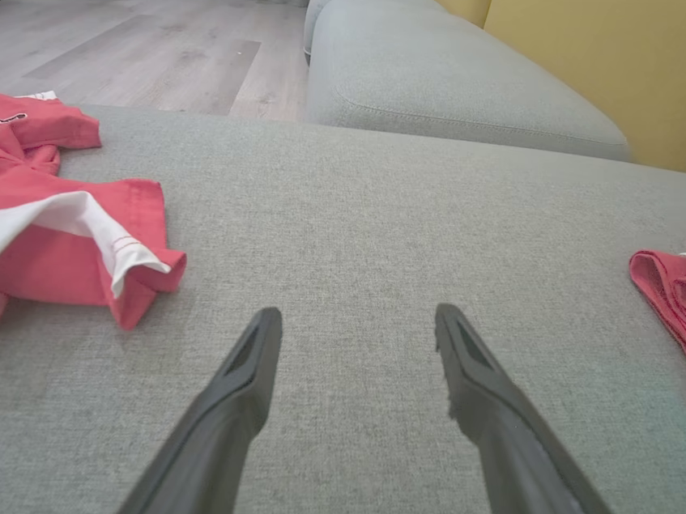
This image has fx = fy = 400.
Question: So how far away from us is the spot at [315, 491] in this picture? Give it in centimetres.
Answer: 14.5 cm

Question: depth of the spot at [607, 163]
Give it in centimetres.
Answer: 45.3 cm

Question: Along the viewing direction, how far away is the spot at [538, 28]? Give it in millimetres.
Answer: 1115 mm

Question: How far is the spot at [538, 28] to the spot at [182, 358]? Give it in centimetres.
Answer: 131.6 cm

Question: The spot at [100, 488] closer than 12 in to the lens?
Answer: Yes

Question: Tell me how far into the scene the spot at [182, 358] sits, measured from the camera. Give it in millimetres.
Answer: 178 mm

